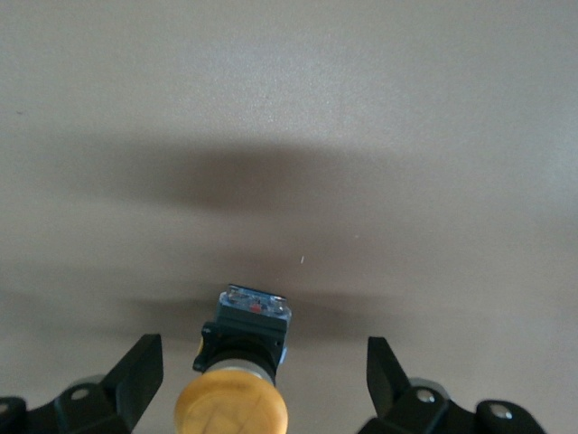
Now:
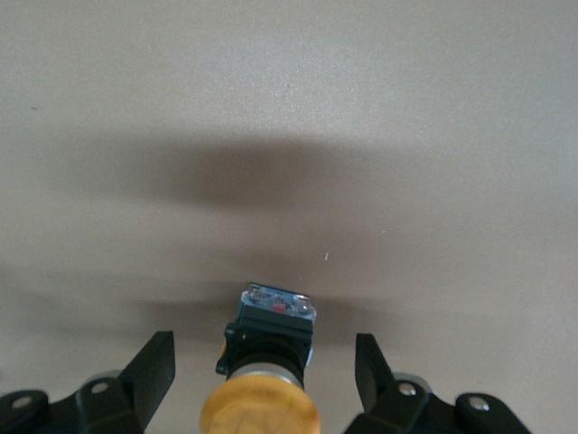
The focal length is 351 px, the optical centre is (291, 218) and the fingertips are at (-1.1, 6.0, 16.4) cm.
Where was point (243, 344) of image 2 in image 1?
[219, 342]
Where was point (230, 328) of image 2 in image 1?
[207, 327]
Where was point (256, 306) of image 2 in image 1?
[233, 306]
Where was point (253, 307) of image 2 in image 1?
[230, 308]
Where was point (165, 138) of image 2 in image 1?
[148, 144]
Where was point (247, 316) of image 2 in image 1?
[224, 315]
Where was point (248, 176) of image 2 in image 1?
[229, 181]
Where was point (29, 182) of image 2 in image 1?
[13, 184]
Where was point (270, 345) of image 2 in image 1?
[244, 343]
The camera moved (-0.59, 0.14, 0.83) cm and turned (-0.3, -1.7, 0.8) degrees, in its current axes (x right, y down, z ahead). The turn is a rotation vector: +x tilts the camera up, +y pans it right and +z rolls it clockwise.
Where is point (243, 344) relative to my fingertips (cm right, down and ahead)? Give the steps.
In image 1: (219, 342)
Lens distortion: small
With the camera's turn undone = (219, 342) rotated by (0.3, 1.7, -0.8) degrees = (232, 340)
Parallax in x = 232 - 243 = -11 px
Pixels from centre = 232 - 291 = -59 px
Depth = (focal length × move right - pixels from centre × move ahead) / parallax = (351 × (-0.59) - (-59) × 0.83) / (-11) = (-207.09 - (-48.97)) / (-11) = -158.12 / (-11) = 14.4 cm
Right of the camera = (x - centre x) × depth / focal length = (243 - 291) × 14.4 / 351 = -2.0 cm
Down from the camera = (y - centre y) × depth / focal length = (344 - 218) × 14.4 / 351 = 5.2 cm
From the fingertips = (right, down, depth) - fingertips = (-2.0, 5.2, 14.4) - (-1.1, 6.0, 16.4) = (-0.9, -0.8, -2.0) cm
Would the fingertips close on that exact spot? maybe
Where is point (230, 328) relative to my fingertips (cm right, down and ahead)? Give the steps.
In image 1: (207, 327)
Lens distortion: small
With the camera's turn undone = (207, 327) rotated by (0.3, 1.7, -0.8) degrees = (220, 325)
Parallax in x = 220 - 230 = -10 px
Pixels from centre = 220 - 291 = -71 px
Depth = (focal length × move right - pixels from centre × move ahead) / parallax = (351 × (-0.59) - (-71) × 0.83) / (-10) = (-207.09 - (-58.93)) / (-10) = -148.16 / (-10) = 14.8 cm
Right of the camera = (x - centre x) × depth / focal length = (230 - 291) × 14.8 / 351 = -2.6 cm
Down from the camera = (y - centre y) × depth / focal length = (328 - 218) × 14.8 / 351 = 4.6 cm
From the fingertips = (right, down, depth) - fingertips = (-2.6, 4.6, 14.8) - (-1.1, 6.0, 16.4) = (-1.5, -1.4, -1.6) cm
Would the fingertips close on that exact spot? maybe
